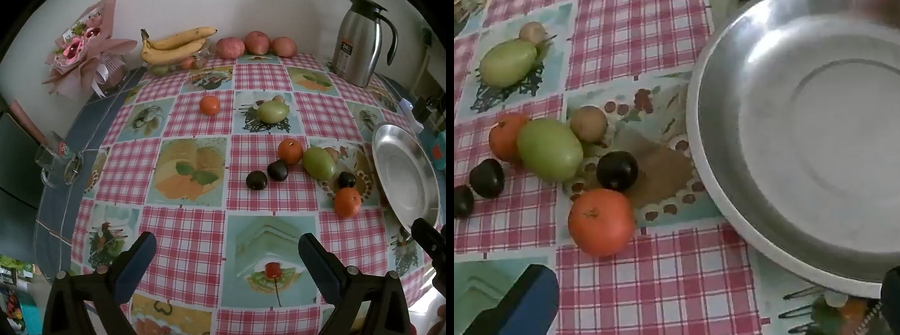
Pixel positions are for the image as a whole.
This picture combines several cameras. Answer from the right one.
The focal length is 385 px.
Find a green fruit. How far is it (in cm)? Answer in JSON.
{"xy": [550, 149], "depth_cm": 22.5}
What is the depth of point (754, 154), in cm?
24.0
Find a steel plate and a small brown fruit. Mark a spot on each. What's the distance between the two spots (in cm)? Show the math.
Steel plate: pixel (864, 129), depth ≈ 24.1 cm
Small brown fruit: pixel (588, 124), depth ≈ 24.5 cm
Difference in the image plane ≈ 18.3 cm
Depth difference = 24.5 - 24.1 = 0.4 cm
Total distance = √(difference in the image plane² + depth difference²) = √(18.3² + 0.4²) = 18.3 cm
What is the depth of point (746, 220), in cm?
19.0
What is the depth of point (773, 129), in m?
0.248
